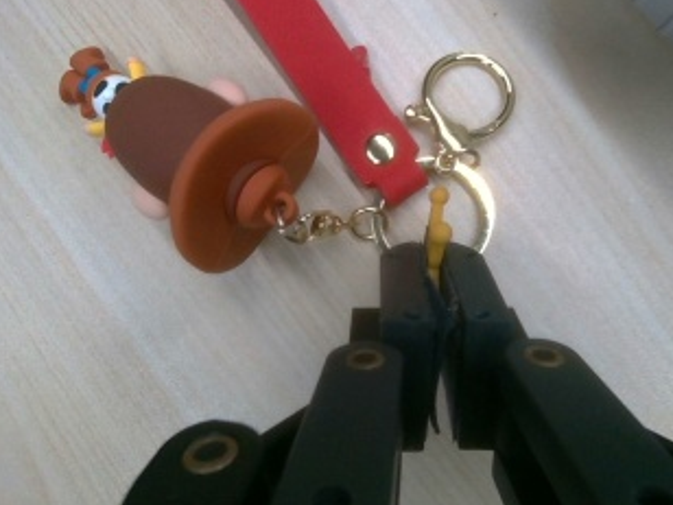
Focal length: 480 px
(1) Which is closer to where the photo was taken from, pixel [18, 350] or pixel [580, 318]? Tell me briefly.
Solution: Should be pixel [580, 318].
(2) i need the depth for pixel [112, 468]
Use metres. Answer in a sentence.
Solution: I'd say 0.129 m.
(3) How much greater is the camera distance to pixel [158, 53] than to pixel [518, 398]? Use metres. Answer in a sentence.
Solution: Depth difference is 0.069 m.
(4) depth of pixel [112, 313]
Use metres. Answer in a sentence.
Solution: The camera is 0.131 m from pixel [112, 313].
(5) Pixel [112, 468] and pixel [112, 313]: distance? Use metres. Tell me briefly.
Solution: Estimated: 0.040 m.
